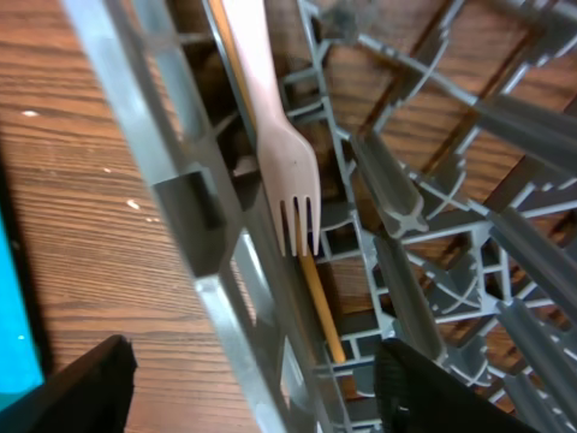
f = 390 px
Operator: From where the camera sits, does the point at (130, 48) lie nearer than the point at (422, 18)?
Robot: yes
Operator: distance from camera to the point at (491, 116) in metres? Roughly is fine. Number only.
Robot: 0.18
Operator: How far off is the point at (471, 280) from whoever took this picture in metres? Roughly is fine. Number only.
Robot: 0.20
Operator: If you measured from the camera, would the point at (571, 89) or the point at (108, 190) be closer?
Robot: point at (571, 89)
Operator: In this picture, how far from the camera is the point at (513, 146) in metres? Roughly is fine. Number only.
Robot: 0.19
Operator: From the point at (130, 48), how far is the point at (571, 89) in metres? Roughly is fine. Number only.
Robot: 0.18
